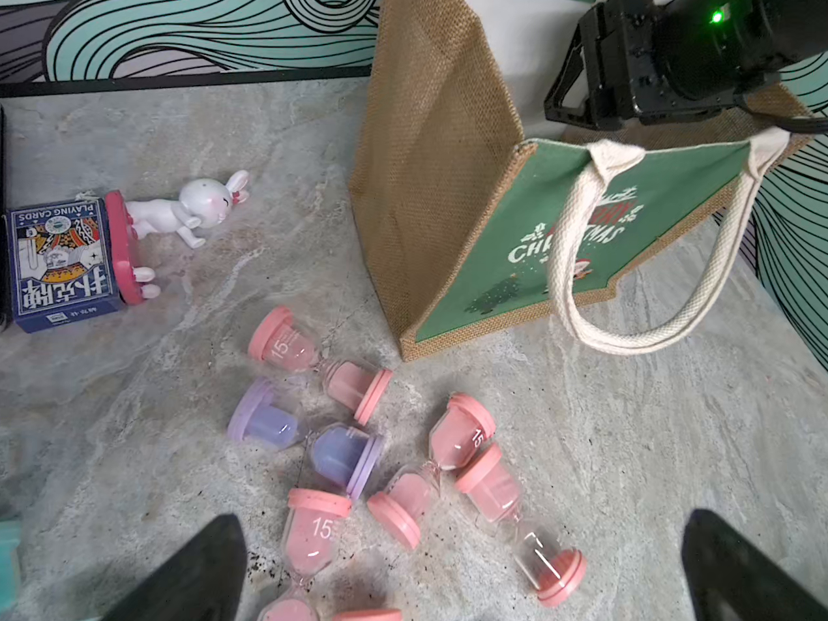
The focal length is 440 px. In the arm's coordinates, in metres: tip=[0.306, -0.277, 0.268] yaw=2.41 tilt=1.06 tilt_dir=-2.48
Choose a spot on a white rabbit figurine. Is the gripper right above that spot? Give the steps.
White rabbit figurine: pixel (197, 209)
Spot straight below the gripper: (350, 559)
Offset right in the image ≈ -0.154 m
Offset up in the image ≈ 0.227 m
Image right, in the arm's axes = (cos(yaw), sin(yaw)) = (cos(2.41), sin(2.41)) = (-0.744, 0.668)
Image up, in the arm's axes = (-sin(yaw), cos(yaw)) = (-0.668, -0.744)
Move = offset right * image right + offset up * image up = -0.154 * (-0.744, 0.668) + 0.227 * (-0.668, -0.744) = (-0.037, -0.272) m
New position = tip + move = (0.306, -0.277) + (-0.037, -0.272) = (0.269, -0.549) m
Length of the move = sqrt((-0.037)^2 + (-0.272)^2) = 0.275 m
Lined up (within 0.02 m)? 0.275 >= 0.02, so no
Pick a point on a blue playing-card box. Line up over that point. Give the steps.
Blue playing-card box: pixel (62, 257)
Spot straight below the gripper: (350, 559)
Offset right in the image ≈ -0.232 m
Offset up in the image ≈ 0.177 m
Image right, in the arm's axes = (cos(yaw), sin(yaw)) = (cos(2.41), sin(2.41)) = (-0.744, 0.668)
Image up, in the arm's axes = (-sin(yaw), cos(yaw)) = (-0.668, -0.744)
Move = offset right * image right + offset up * image up = -0.232 * (-0.744, 0.668) + 0.177 * (-0.668, -0.744) = (0.054, -0.287) m
New position = tip + move = (0.306, -0.277) + (0.054, -0.287) = (0.360, -0.564) m
Length of the move = sqrt(0.054^2 + (-0.287)^2) = 0.292 m
Lined up already (within 0.02 m)? 0.292 >= 0.02, so no
